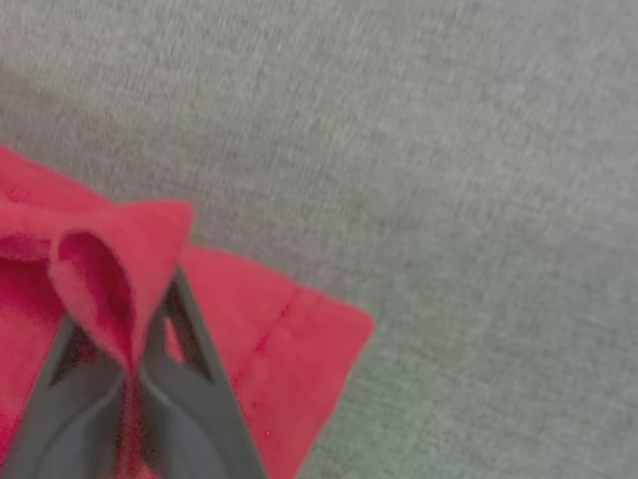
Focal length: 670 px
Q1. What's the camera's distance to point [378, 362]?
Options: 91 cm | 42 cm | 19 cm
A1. 19 cm

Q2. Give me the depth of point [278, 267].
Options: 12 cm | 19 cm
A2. 19 cm

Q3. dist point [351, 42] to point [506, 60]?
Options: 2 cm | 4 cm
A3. 4 cm

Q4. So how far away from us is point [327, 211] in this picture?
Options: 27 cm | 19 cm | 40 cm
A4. 19 cm

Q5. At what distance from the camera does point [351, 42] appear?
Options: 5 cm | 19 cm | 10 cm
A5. 19 cm

